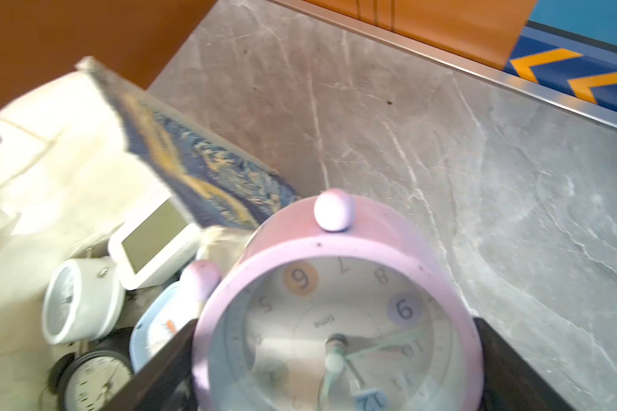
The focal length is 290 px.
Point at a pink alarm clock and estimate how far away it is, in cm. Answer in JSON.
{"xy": [337, 321], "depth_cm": 9.4}
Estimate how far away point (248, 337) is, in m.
0.09
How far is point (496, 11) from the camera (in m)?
0.41
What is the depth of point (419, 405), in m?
0.09
